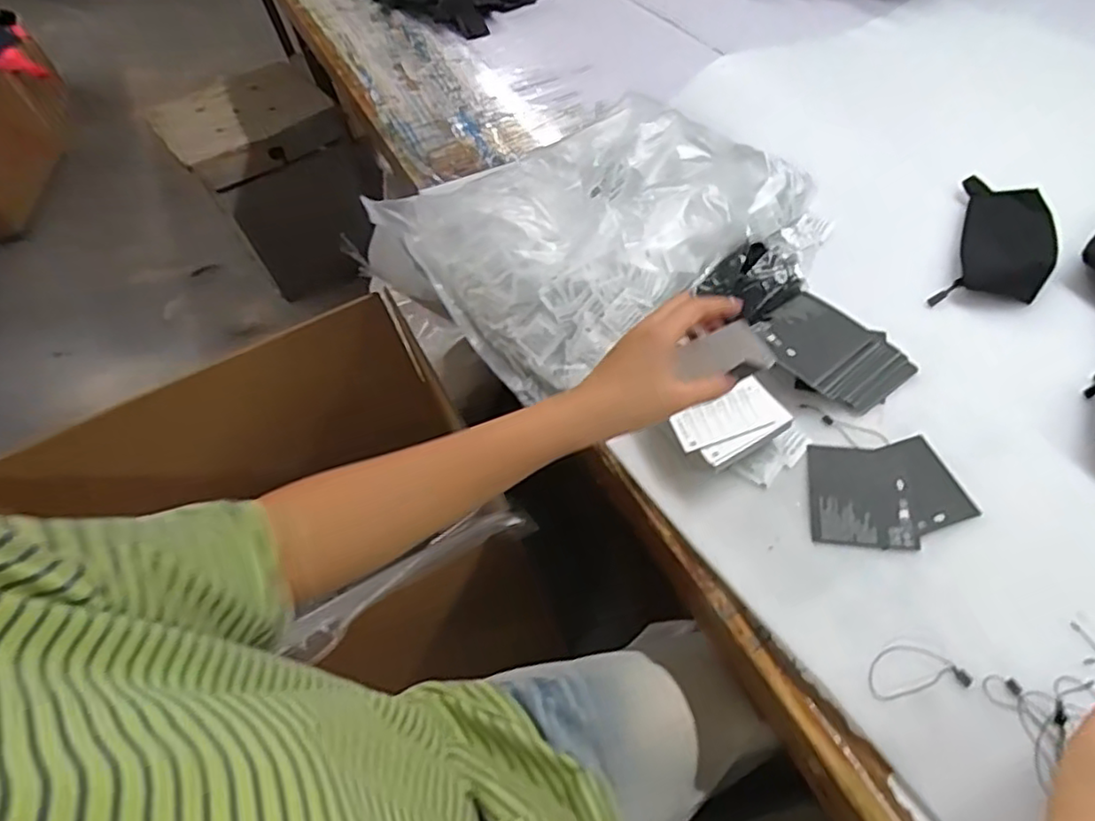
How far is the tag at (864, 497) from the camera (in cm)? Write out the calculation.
Opposite edges: (808, 497), (909, 497)
Actual size ≈ 9.0 cm
Size in the image = 909 - 808 = 101 px
Focal length ≈ 650 px
Depth = focal length × actual size / size in the image = 650 × 9.0 / 101 = 57.9 cm
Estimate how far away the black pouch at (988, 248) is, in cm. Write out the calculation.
Opposite edges: (1038, 190), (928, 305)
Actual size ≈ 18.7 cm
Size in the image = √((1038 - 928)² + (305 - 190)²) = 159 px
Depth = focal length × actual size / size in the image = 650 × 18.7 / 159 = 76.4 cm
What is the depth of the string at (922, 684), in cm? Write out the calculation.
Opposite edges: (868, 690), (970, 673)
Actual size ≈ 7.7 cm
Size in the image = √((970 - 868)² + (690 - 673)²) = 103 px
Depth = focal length × actual size / size in the image = 650 × 7.7 / 103 = 48.6 cm
